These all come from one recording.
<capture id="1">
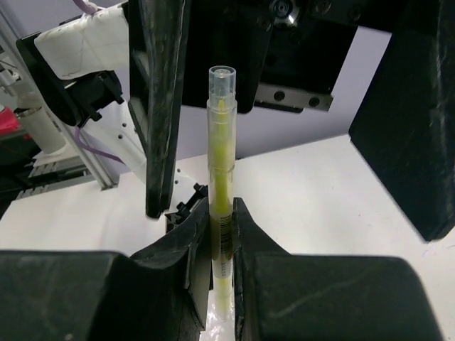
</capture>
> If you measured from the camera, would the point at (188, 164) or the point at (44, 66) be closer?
The point at (44, 66) is nearer the lens.
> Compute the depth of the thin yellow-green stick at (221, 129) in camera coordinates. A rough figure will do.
Somewhere near 9 cm.
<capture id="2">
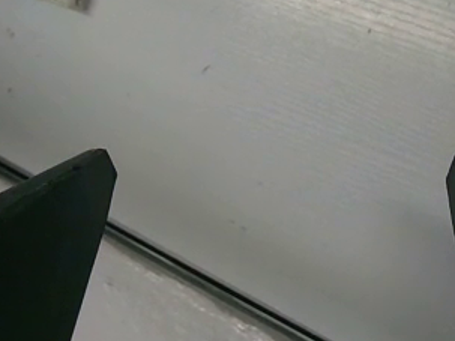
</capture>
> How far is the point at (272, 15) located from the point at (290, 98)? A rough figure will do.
approx 5 cm
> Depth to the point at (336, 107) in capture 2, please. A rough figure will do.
Approximately 30 cm.
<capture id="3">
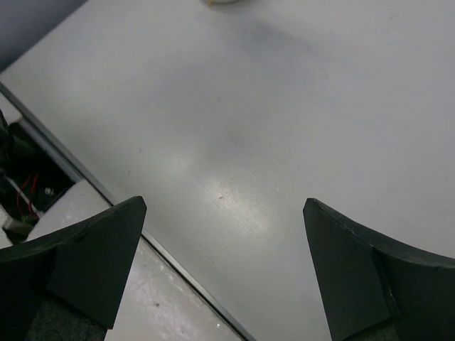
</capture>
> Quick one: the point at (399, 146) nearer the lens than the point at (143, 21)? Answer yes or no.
yes
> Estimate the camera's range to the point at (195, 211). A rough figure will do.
The camera is 42 cm from the point at (195, 211).
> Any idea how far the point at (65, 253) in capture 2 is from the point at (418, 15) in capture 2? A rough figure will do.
They're about 21 cm apart.
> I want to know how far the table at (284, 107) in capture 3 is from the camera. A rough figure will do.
Close to 46 cm.
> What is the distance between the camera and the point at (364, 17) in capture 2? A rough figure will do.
Roughly 29 cm from the viewpoint.
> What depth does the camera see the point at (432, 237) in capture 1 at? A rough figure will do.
9 cm, roughly.
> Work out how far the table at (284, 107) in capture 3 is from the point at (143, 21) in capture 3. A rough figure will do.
They're about 36 cm apart.
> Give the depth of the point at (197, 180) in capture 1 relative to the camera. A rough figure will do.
72 cm or so.
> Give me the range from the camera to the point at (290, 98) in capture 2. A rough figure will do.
The point at (290, 98) in capture 2 sits about 31 cm away.
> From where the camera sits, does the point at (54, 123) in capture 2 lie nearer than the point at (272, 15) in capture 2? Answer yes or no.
no
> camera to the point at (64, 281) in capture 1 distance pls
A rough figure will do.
Approximately 3 cm.
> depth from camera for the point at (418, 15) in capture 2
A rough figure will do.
Somewhere near 27 cm.
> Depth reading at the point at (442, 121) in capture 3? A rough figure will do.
Looks like 41 cm.
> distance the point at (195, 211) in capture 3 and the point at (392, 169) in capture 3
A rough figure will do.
Just about 29 cm.
